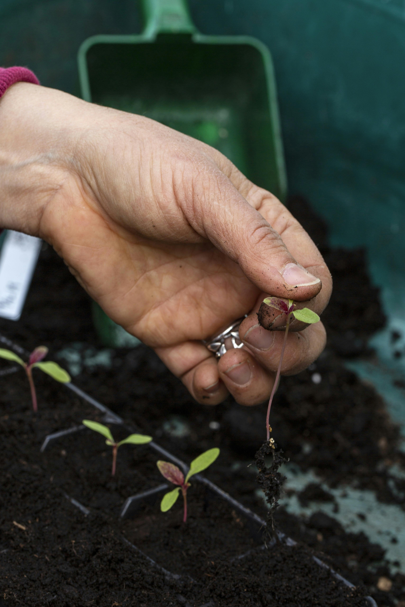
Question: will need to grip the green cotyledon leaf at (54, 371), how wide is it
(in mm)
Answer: 5 mm

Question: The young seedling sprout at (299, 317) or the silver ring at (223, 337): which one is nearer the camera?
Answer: The young seedling sprout

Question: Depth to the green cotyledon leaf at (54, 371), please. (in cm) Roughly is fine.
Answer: 32 cm

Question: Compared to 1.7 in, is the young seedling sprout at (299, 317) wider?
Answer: No

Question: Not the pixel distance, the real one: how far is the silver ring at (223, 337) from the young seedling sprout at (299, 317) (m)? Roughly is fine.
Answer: 0.07 m

